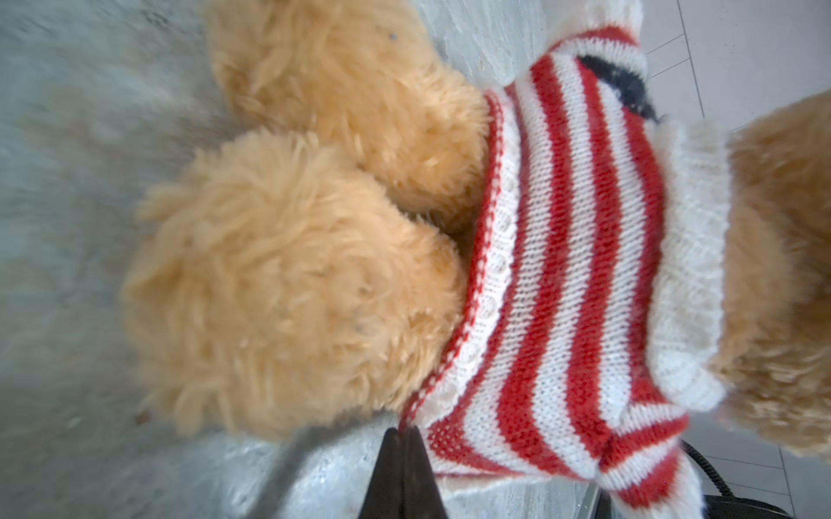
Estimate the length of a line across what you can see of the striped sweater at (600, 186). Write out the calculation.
Physical span ≈ 15.7 cm
Opposite edges: (550, 476), (629, 23)
Apparent span = √((629 − 550)² + (476 − 23)²) = 460 px
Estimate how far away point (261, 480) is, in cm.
8.8
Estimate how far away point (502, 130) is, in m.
0.087
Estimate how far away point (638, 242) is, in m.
0.079
